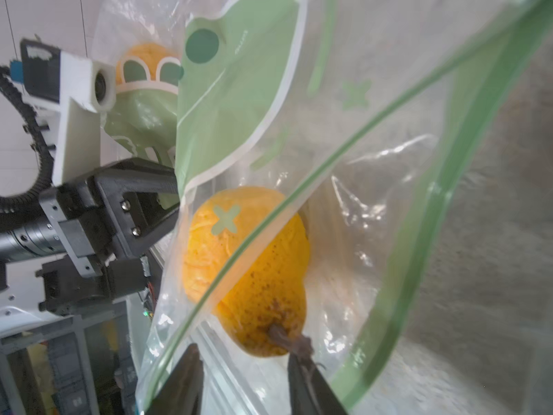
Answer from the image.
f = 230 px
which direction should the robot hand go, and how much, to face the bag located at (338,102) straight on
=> 4.1 centimeters right / 8.5 centimeters up
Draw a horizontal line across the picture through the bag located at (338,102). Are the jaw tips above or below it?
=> below
